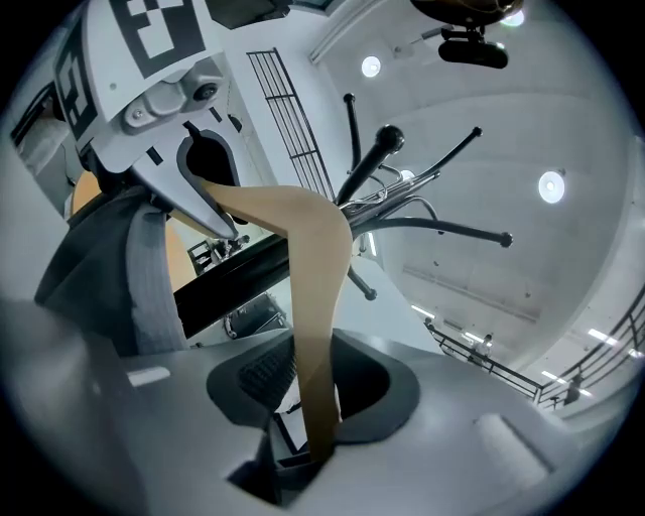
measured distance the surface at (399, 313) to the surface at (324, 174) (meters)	3.44
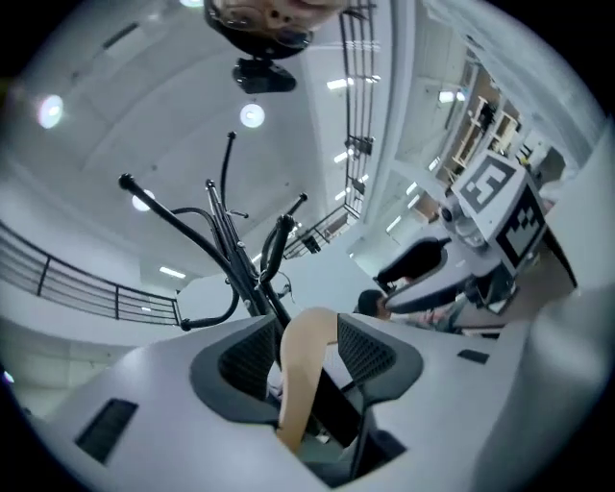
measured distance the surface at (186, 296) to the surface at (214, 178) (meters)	3.01
